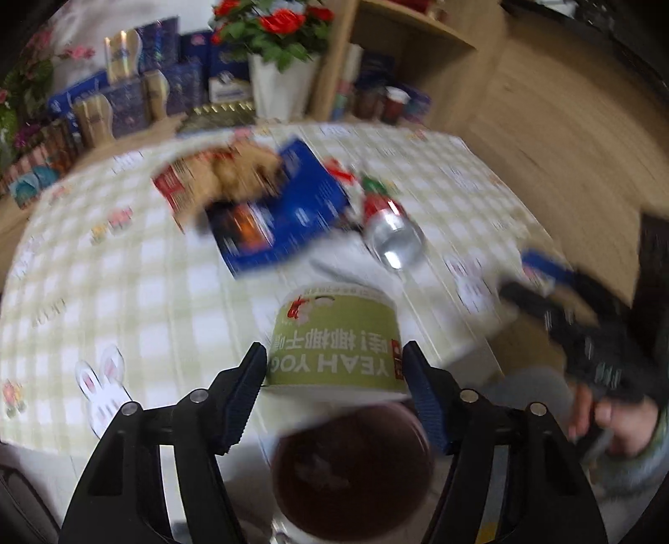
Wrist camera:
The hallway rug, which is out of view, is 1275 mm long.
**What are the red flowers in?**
a white pot

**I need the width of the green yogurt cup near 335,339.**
6.4 cm

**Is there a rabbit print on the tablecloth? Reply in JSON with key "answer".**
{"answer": "yes"}

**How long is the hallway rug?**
The hallway rug is 1275 mm long.

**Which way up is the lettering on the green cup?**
The lettering is upside down.

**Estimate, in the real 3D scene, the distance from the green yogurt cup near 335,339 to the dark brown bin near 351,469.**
46.2 cm

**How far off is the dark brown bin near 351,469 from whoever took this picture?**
40.7 cm

